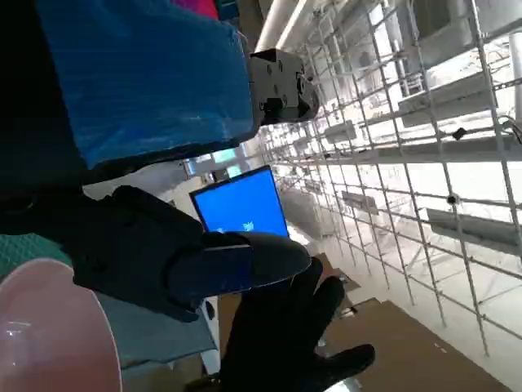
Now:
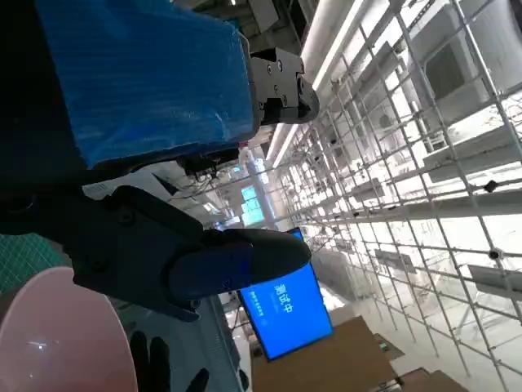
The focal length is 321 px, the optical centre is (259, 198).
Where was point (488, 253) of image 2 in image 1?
[447, 198]
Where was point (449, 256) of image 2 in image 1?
[410, 199]
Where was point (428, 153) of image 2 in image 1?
[404, 96]
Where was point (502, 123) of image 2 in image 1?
[479, 69]
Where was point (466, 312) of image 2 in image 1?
[418, 250]
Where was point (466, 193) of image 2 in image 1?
[435, 140]
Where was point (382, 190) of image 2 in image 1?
[354, 133]
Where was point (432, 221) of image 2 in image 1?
[399, 166]
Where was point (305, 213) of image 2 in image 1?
[277, 153]
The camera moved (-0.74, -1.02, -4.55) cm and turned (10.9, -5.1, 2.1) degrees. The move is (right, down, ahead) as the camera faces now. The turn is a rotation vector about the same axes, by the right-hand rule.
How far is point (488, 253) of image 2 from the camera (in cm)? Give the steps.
Match in image 1: (447, 198)
Lens distortion: small
Without the rotation = (447, 198) rotated by (-10.9, 5.1, -2.1) degrees = (492, 254)
Parallax in x = 492 - 488 = 4 px, too small to triangulate
Depth ≈ 298.1 cm
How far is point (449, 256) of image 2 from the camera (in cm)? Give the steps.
Match in image 1: (410, 199)
Lens distortion: small
Without the rotation = (410, 199) rotated by (-10.9, 5.1, -2.1) degrees = (451, 256)
Parallax in x = 451 - 449 = 2 px, too small to triangulate
Depth ≈ 363.4 cm
